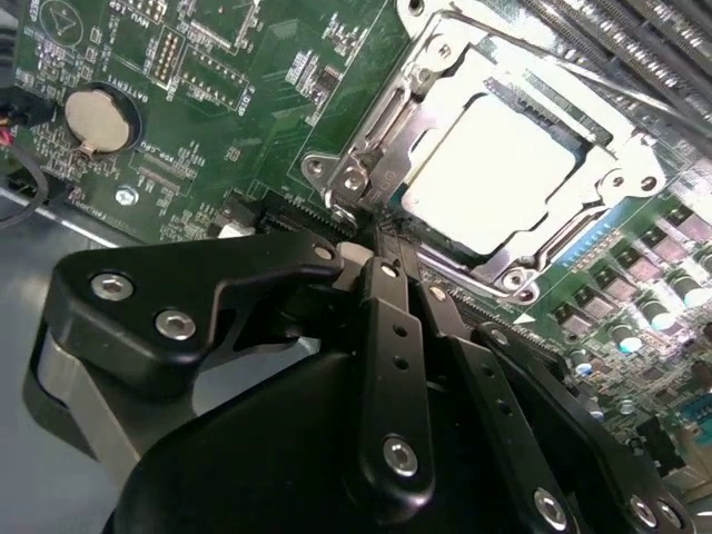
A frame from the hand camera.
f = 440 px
| pixel [524, 476] depth value | 6.8 cm |
| depth order pixel [38, 160] vs the cpu cover at pixel [444, 78] - farther | Pixel [38, 160] |
| nearer of pixel [215, 225] and the round coin battery at pixel [94, 121] | The round coin battery at pixel [94, 121] |
| pixel [537, 104]-pixel [576, 426] closer to camera | Pixel [576, 426] |
| deeper of pixel [624, 415] and pixel [77, 272] | Pixel [624, 415] |
